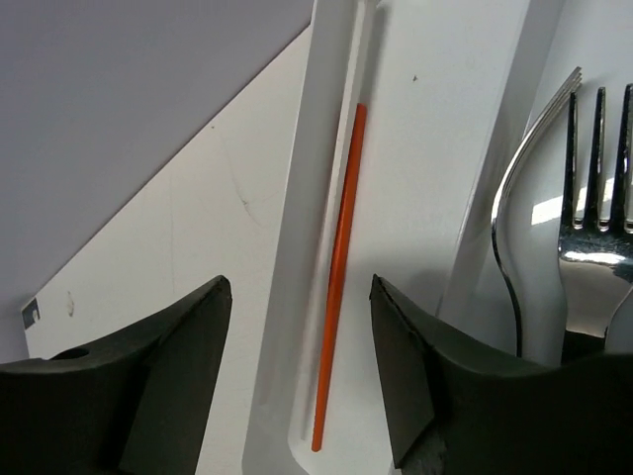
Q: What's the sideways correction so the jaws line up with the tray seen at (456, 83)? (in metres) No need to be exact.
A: right: 0.06 m
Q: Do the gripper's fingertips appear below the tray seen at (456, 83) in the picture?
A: yes
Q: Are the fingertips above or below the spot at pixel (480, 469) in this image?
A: above
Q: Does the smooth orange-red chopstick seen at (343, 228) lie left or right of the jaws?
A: right
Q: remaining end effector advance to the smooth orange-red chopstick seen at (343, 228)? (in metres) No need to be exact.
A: 0.05 m
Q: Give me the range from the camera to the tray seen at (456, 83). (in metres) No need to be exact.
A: 0.15 m
